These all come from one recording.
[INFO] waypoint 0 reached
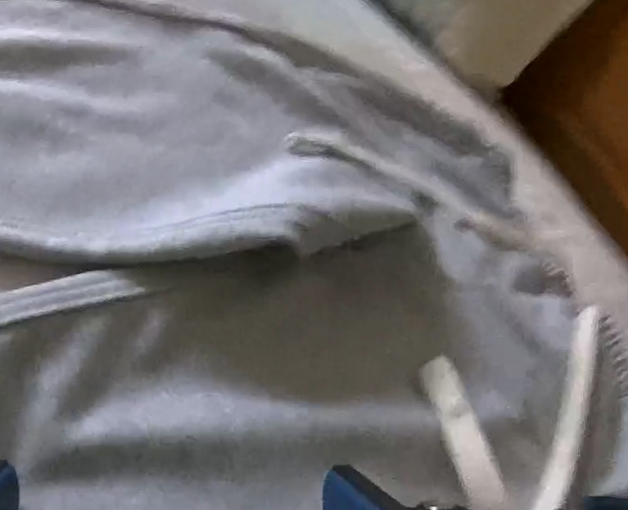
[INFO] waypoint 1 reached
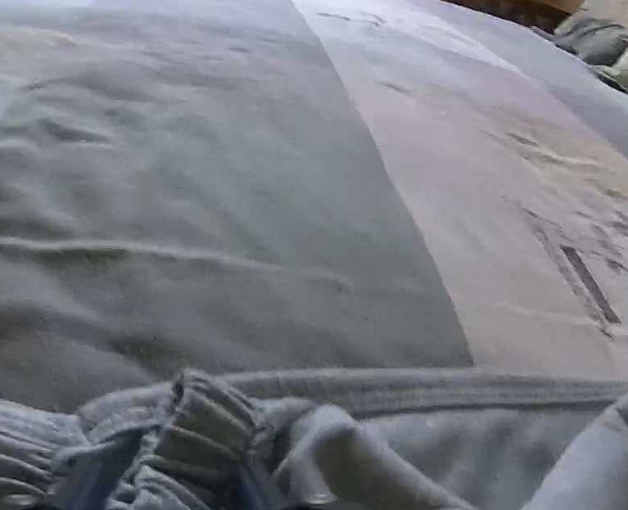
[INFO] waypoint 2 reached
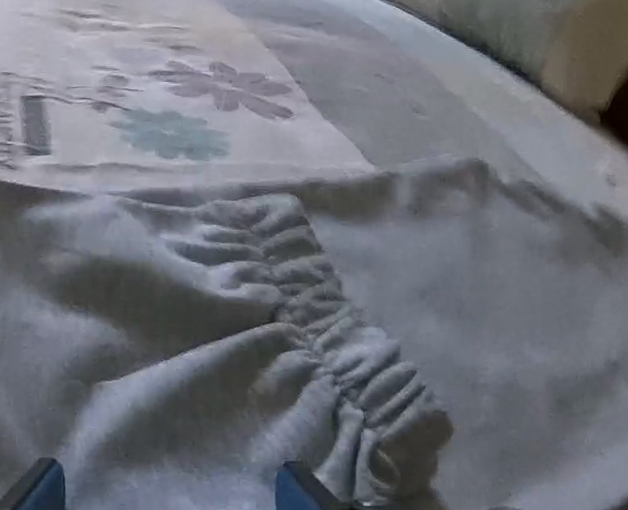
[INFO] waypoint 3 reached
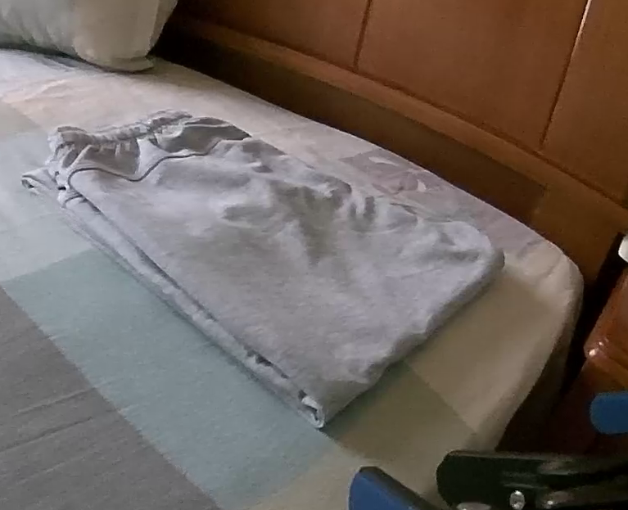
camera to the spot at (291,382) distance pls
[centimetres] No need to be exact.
35
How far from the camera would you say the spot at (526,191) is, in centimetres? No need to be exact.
65
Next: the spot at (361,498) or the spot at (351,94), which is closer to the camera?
spot at (361,498)
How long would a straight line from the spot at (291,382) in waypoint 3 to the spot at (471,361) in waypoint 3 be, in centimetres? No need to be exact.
15
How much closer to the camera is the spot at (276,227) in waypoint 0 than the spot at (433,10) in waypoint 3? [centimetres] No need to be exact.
44
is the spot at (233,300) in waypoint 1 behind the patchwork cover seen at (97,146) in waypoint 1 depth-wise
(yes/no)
no
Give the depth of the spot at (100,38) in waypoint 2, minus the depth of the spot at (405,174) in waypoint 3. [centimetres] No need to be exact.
-24
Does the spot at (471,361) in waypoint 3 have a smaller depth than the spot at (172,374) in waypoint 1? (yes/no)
no
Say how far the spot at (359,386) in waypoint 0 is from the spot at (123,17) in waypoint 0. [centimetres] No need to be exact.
26
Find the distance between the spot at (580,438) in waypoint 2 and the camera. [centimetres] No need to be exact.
25
